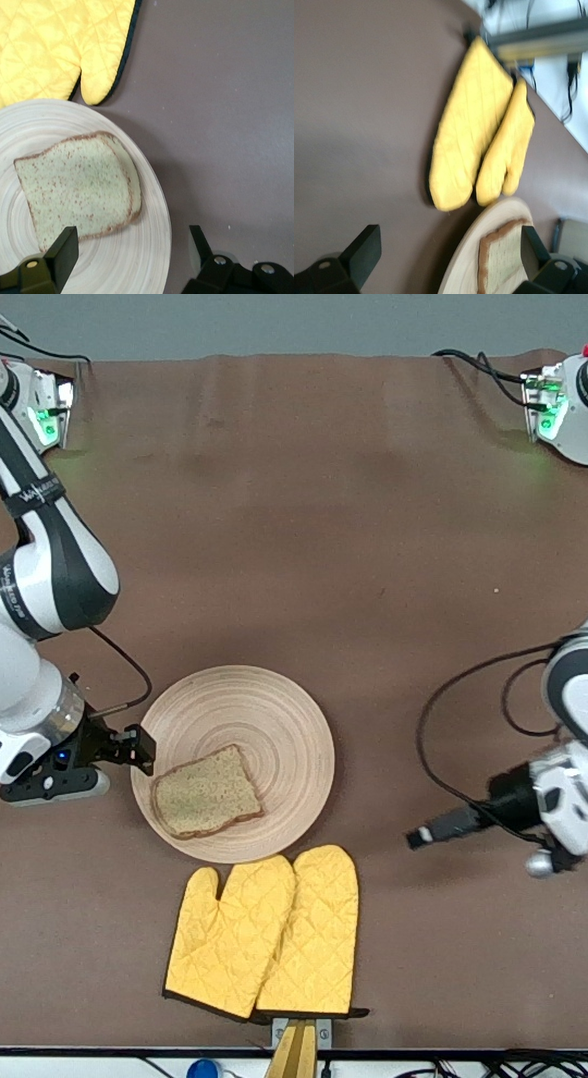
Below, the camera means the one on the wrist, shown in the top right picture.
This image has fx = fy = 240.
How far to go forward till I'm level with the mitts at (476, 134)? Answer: about 18.8 centimetres
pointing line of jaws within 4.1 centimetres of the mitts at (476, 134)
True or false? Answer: false
